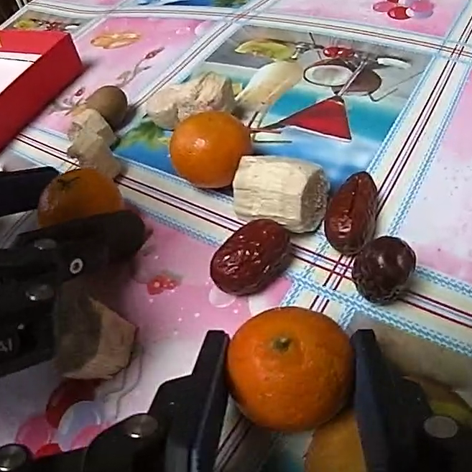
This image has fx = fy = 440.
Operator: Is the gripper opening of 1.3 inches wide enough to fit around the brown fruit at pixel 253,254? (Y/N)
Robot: Y.
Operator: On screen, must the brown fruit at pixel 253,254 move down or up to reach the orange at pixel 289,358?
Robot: Down.
